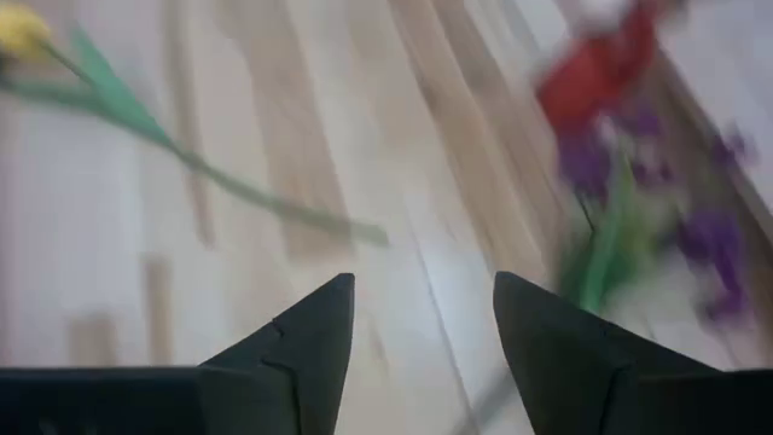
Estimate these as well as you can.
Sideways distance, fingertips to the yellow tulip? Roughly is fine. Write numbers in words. ten inches to the left
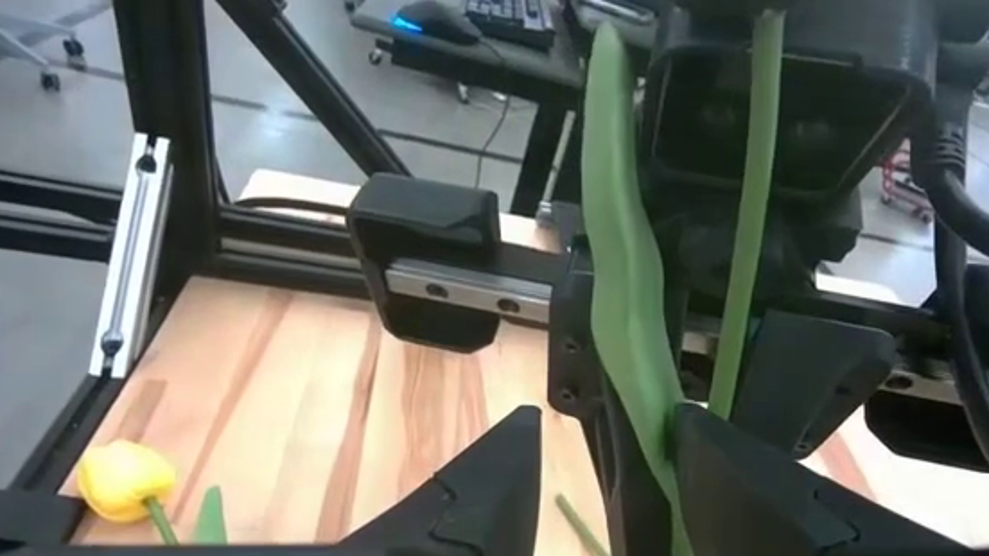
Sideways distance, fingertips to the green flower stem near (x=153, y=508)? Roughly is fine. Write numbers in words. eight inches to the left
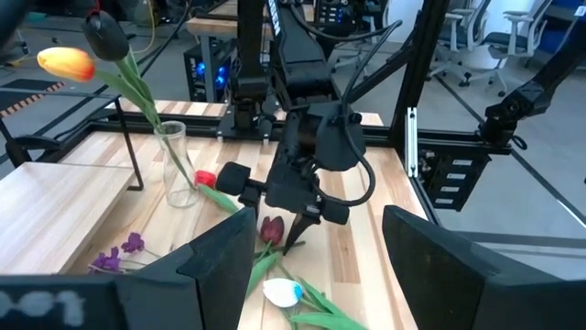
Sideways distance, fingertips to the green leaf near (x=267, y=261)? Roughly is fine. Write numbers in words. two inches to the left
